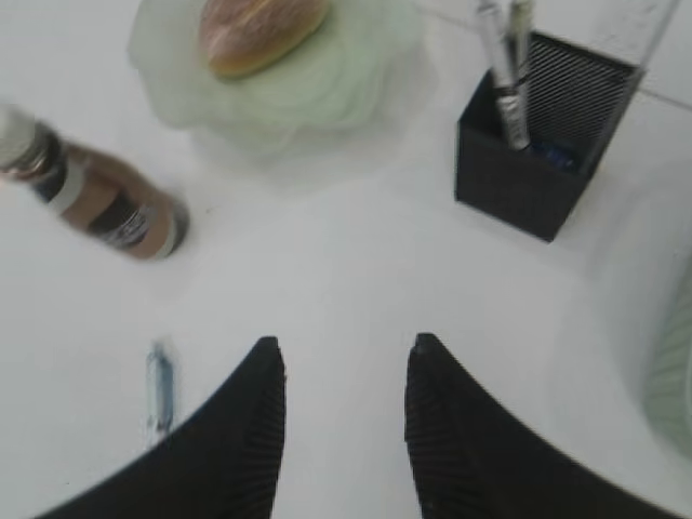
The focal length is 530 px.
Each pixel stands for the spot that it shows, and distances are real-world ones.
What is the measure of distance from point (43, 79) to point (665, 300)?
1.709ft

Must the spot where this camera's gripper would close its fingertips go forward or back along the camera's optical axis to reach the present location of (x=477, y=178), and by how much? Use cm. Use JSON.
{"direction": "forward", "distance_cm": 20.5}

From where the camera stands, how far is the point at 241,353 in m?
0.367

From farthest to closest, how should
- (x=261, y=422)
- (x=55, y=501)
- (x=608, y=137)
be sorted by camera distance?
(x=55, y=501)
(x=608, y=137)
(x=261, y=422)

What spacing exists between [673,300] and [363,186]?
0.701 ft

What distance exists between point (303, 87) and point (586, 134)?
216 mm

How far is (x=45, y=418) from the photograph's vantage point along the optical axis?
375mm

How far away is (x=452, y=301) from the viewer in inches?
13.96

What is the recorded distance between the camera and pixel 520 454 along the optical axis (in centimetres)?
7.3

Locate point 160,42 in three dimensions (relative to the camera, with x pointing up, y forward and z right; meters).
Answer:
(0.154, 0.418, -0.147)

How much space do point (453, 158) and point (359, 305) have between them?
0.128 metres

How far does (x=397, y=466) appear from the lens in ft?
1.078

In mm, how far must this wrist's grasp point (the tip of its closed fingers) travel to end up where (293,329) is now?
250

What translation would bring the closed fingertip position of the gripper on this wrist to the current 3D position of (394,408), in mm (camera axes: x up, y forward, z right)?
(-82, 218, 31)

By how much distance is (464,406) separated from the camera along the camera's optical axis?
86 mm

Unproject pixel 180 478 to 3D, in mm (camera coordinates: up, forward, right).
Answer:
(-30, 68, -21)

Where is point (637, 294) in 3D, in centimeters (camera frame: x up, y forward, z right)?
(-3.5, 33.8, 18.3)

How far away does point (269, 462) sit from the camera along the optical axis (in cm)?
9.9

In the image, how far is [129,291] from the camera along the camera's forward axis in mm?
395

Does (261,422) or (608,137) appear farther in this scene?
(608,137)

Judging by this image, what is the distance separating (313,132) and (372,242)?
104 mm

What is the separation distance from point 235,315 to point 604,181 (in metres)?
0.272

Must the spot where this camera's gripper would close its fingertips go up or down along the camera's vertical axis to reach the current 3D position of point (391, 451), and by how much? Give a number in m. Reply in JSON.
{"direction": "down", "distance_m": 0.107}

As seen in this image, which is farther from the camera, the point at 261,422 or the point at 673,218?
the point at 673,218

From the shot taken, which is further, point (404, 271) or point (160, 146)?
point (160, 146)

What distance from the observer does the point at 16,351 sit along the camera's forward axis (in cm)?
39.5

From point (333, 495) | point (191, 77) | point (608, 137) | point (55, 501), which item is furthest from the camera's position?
point (191, 77)
